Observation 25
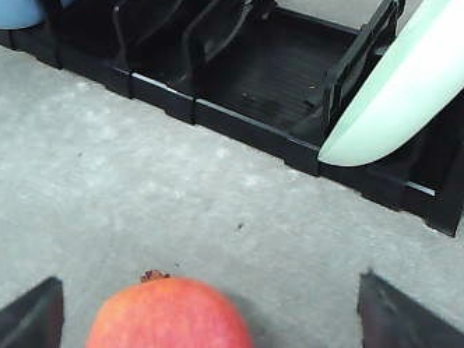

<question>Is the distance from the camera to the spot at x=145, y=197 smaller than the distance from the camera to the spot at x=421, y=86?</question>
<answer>No.</answer>
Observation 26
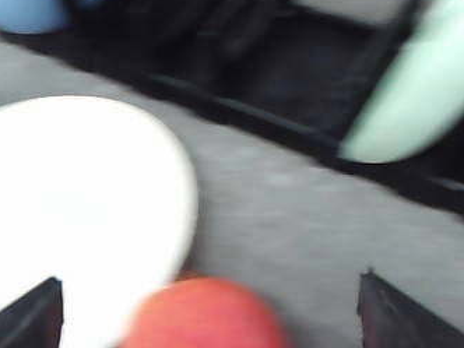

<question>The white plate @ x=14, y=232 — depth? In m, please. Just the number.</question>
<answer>0.396</answer>
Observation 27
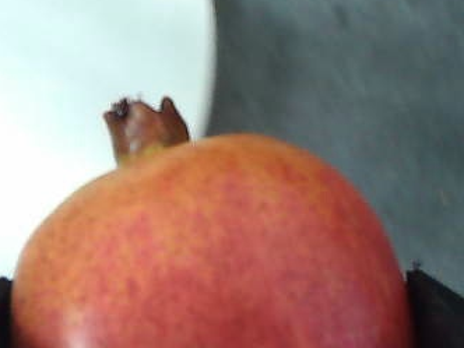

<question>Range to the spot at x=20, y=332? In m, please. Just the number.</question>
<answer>0.108</answer>
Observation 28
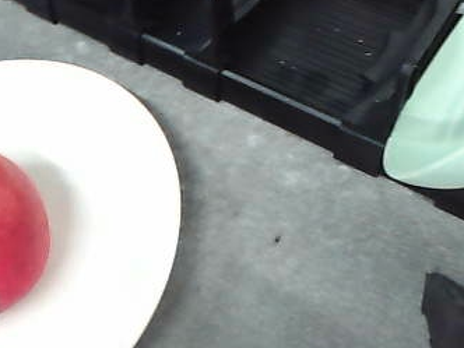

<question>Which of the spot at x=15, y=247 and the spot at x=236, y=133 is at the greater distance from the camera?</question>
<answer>spot at x=236, y=133</answer>
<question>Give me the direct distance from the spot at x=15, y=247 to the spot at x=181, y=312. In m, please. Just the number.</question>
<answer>0.078</answer>
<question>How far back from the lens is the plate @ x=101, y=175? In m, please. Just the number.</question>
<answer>0.327</answer>
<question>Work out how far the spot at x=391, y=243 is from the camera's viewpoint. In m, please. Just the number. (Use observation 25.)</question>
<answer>0.355</answer>
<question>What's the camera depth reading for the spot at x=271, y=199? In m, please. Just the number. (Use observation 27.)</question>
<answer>0.103</answer>
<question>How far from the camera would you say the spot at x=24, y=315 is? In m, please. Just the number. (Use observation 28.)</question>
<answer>0.293</answer>
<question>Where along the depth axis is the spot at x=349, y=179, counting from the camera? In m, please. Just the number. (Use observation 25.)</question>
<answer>0.373</answer>
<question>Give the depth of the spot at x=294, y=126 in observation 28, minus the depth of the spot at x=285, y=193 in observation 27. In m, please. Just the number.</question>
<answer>0.213</answer>
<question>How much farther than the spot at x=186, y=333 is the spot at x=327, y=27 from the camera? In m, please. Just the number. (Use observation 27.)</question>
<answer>0.117</answer>
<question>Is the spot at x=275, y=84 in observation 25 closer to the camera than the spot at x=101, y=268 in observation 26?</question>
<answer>No.</answer>
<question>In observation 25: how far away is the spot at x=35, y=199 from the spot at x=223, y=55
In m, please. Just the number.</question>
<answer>0.157</answer>
